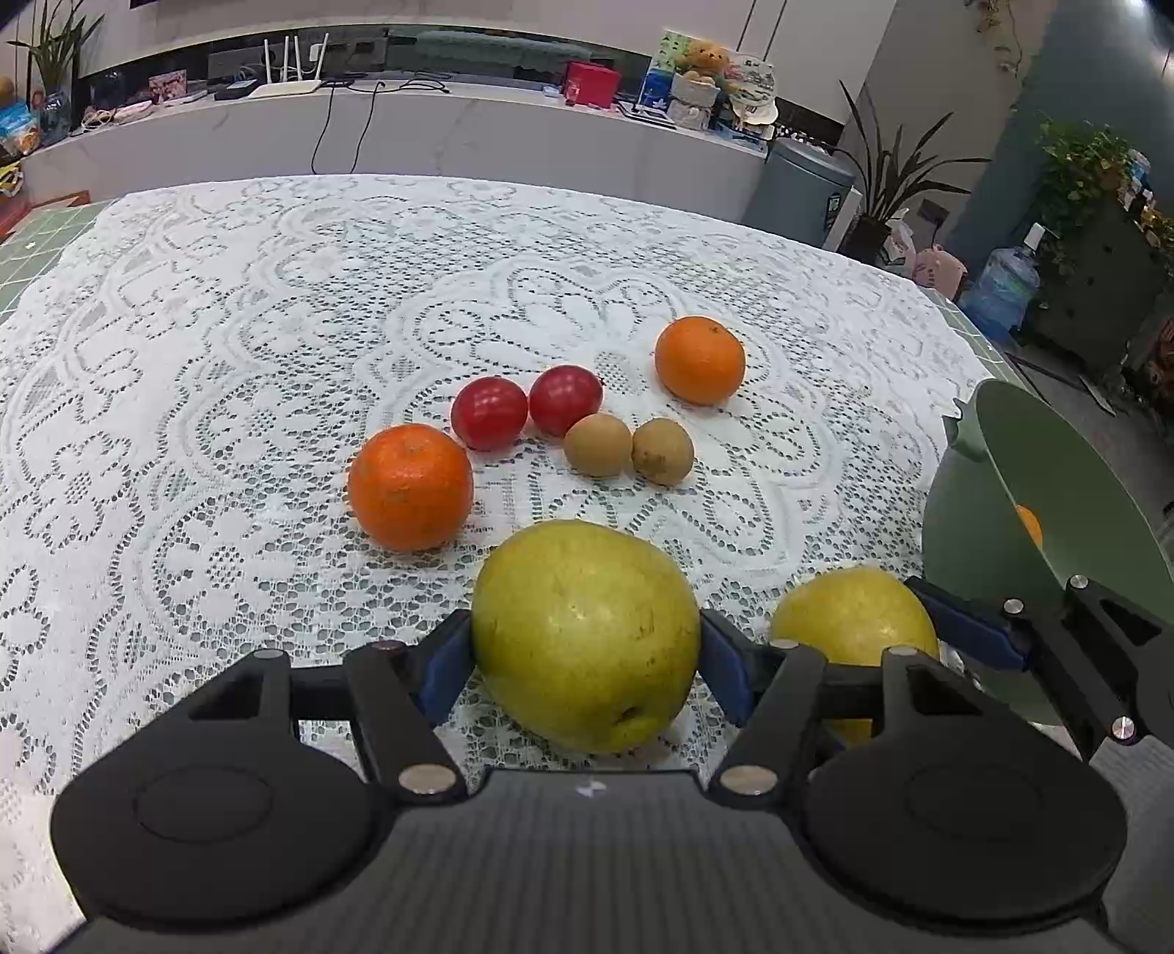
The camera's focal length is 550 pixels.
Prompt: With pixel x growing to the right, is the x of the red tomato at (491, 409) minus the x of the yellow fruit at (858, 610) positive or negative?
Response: Negative

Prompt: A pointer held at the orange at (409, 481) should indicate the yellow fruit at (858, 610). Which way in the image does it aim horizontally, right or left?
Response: Right

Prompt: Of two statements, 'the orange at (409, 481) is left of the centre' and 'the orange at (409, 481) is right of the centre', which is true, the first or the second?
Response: The first

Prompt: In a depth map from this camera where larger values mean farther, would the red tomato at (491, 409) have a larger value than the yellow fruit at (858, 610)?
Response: Yes

